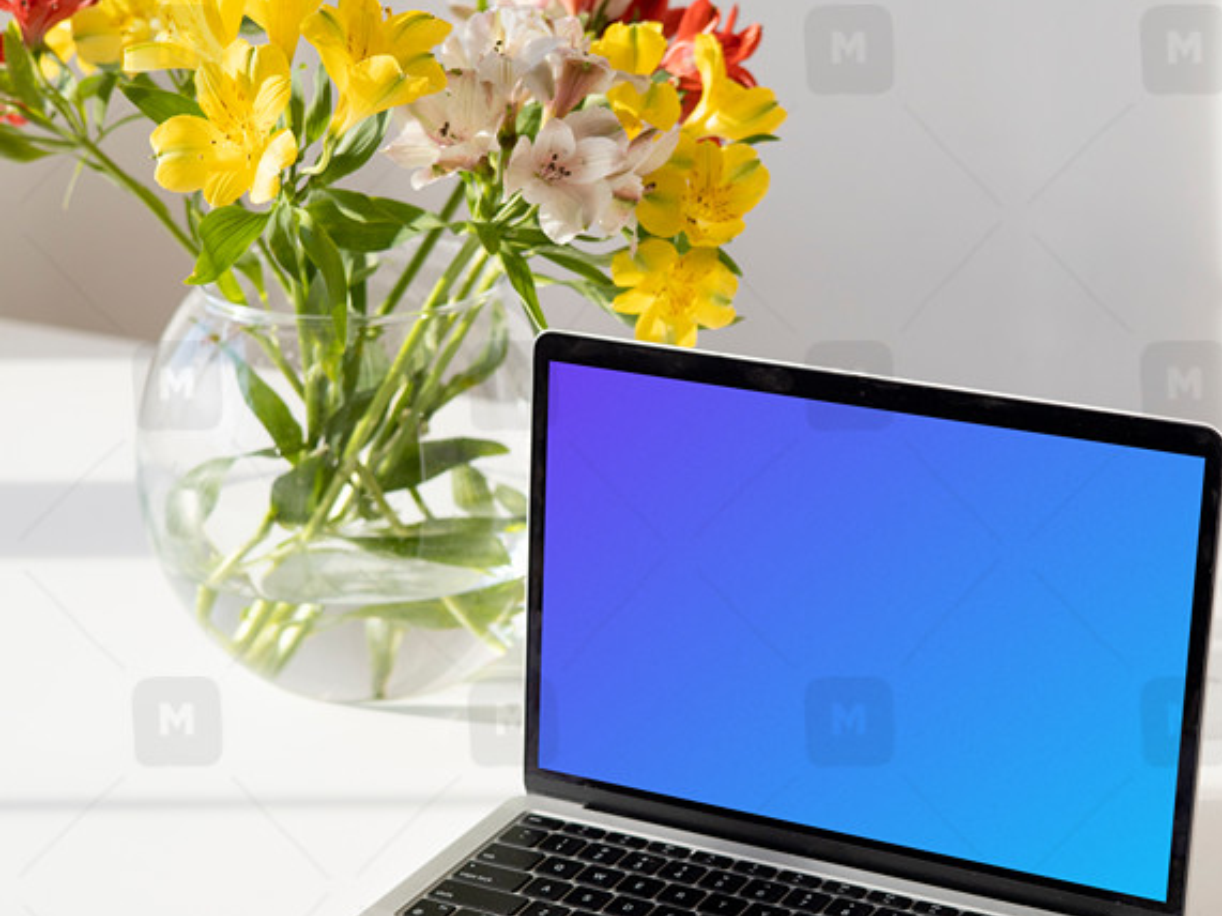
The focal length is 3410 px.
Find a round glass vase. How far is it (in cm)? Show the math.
Location: (343, 491)
Edges: (191, 292), (512, 696)
Size in the image = √((512 - 191)² + (696 - 292)²) = 516 px
Real size ≈ 21.6 cm
Depth = focal length · real size / size in the image = 3410 · 21.6 / 516 = 142.7 cm
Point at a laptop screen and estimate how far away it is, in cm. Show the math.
Location: (872, 617)
Edges: (542, 531), (1184, 696)
Size in the image = √((1184 - 542)² + (696 - 531)²) = 663 px
Real size ≈ 25.2 cm
Depth = focal length · real size / size in the image = 3410 · 25.2 / 663 = 129.6 cm
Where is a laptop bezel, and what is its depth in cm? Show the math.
Location: (938, 409)
Edges: (533, 433), (1193, 782)
Size in the image = √((1193 - 533)² + (782 - 433)²) = 747 px
Real size ≈ 28.3 cm
Depth = focal length · real size / size in the image = 3410 · 28.3 / 747 = 129.2 cm
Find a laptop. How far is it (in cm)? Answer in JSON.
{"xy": [816, 765], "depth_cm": 131.9}
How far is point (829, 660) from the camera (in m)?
1.31
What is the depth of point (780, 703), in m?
1.32
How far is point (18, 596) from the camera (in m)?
1.61
